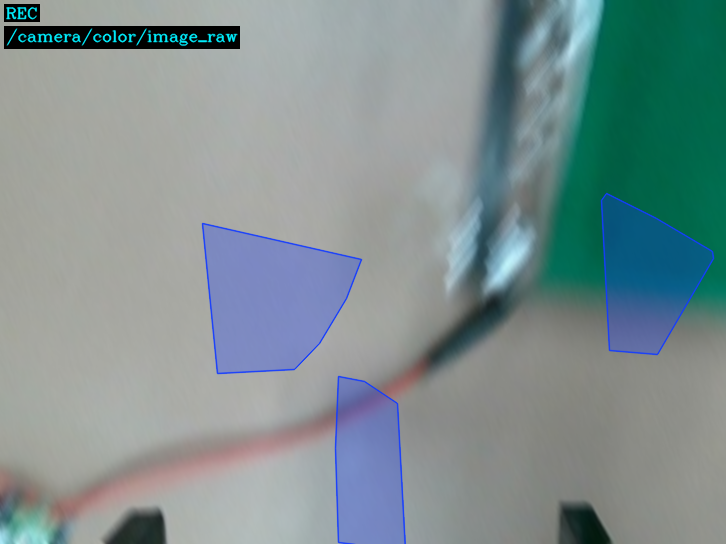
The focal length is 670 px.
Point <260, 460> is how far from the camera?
~32 centimetres.
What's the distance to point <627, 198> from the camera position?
~21 centimetres.
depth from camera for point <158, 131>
~29 centimetres.
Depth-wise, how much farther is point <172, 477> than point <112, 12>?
~4 centimetres.
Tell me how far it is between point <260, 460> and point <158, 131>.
~16 centimetres.
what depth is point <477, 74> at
~27 centimetres.
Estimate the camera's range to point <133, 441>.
~32 centimetres.
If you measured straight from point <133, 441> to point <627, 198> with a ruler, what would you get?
~24 centimetres.
